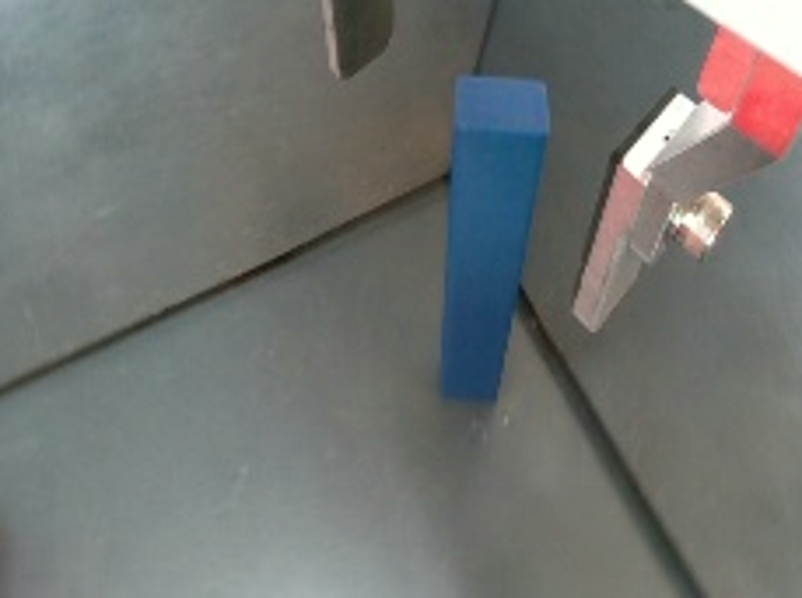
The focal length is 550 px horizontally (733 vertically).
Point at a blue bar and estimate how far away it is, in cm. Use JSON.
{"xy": [502, 127], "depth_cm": 18.5}
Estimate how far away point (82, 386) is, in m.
0.301
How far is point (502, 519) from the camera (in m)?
0.274
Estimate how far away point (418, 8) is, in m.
0.351
